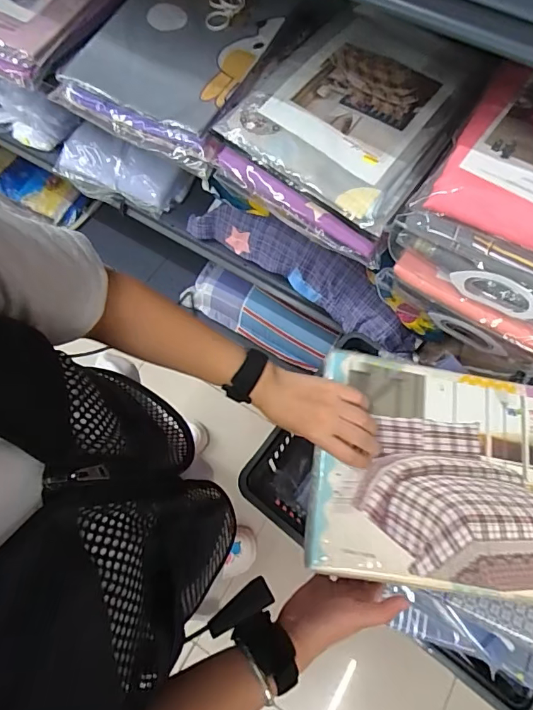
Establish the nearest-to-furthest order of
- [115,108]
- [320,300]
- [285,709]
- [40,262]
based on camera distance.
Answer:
1. [40,262]
2. [115,108]
3. [320,300]
4. [285,709]

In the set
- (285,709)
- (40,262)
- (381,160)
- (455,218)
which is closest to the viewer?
(40,262)

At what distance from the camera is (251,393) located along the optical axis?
1.605 feet

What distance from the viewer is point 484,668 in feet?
2.062

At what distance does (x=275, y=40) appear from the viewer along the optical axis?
2.577ft

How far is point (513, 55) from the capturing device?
410 mm

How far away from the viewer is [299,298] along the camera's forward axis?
1.054 m

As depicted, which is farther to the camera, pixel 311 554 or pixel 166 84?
pixel 166 84

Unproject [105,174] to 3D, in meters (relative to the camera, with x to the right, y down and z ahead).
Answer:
(-0.408, -0.457, 1.120)

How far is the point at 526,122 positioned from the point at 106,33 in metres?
0.698

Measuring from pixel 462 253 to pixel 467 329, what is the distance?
0.119 meters

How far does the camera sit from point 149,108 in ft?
2.317

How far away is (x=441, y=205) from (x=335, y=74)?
30.6 cm

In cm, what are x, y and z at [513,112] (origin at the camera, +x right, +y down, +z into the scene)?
(31.1, -30.6, 56.2)

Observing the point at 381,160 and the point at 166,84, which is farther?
the point at 166,84

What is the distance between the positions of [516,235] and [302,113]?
1.144 feet

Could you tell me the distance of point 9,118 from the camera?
1171mm

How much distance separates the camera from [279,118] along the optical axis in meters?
0.657

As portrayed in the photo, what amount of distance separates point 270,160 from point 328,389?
364 mm

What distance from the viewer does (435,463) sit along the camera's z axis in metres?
0.511

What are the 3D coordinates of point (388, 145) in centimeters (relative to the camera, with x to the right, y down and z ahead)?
(17.9, -30.7, 65.2)

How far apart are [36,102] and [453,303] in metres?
1.090

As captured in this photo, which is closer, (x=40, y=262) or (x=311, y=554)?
(x=40, y=262)
